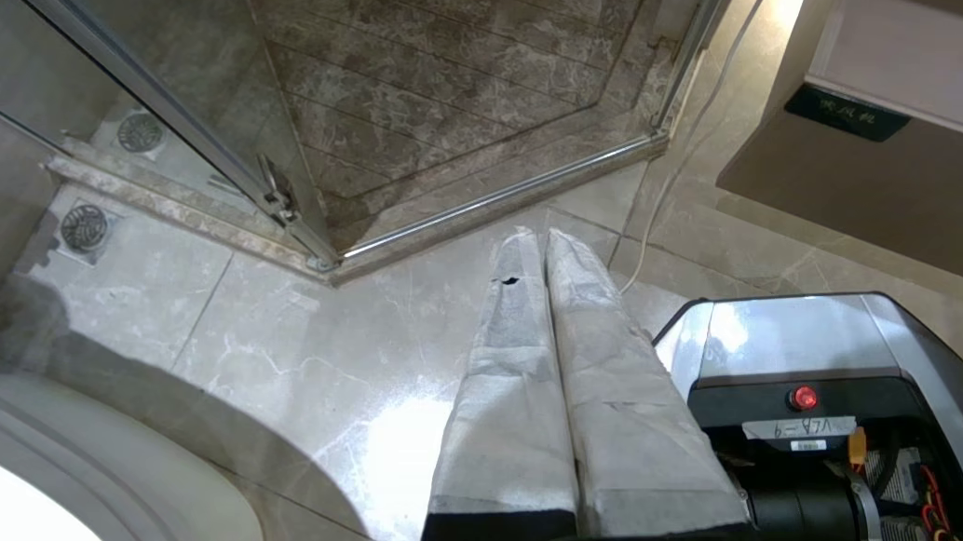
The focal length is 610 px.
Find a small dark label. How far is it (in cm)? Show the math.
Position in the image: (847, 113)
Edge pixels: (792, 96), (898, 131)
Size in pixels = √((898 − 792)² + (131 − 96)²) = 112 px
True size ≈ 9.5 cm
Depth = focal length × true size / size in pixels = 610 × 9.5 / 112 = 51.7 cm
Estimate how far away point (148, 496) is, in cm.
66.7
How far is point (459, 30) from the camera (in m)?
1.050
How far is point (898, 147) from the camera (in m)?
0.559
